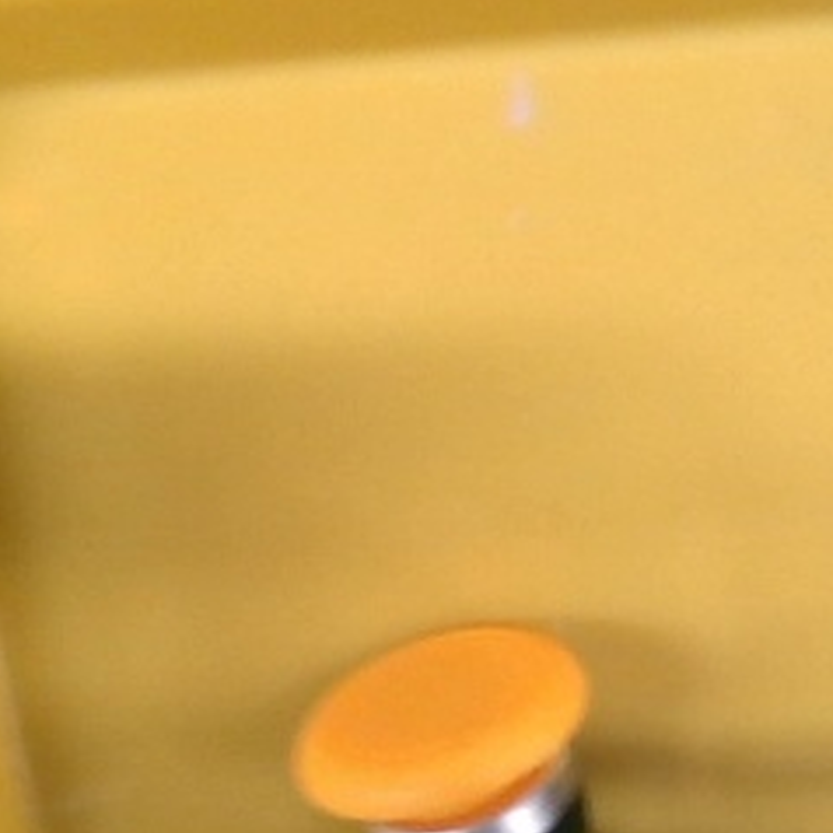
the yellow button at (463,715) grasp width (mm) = 39
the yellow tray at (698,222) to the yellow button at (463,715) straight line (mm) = 71
